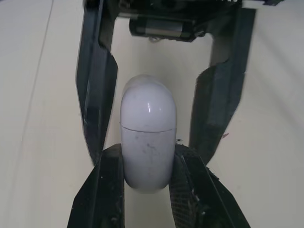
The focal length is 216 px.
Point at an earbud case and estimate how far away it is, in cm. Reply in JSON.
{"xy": [148, 137], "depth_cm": 7.4}
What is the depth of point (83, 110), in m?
0.10
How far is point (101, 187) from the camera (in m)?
0.07
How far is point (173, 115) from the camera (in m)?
0.08
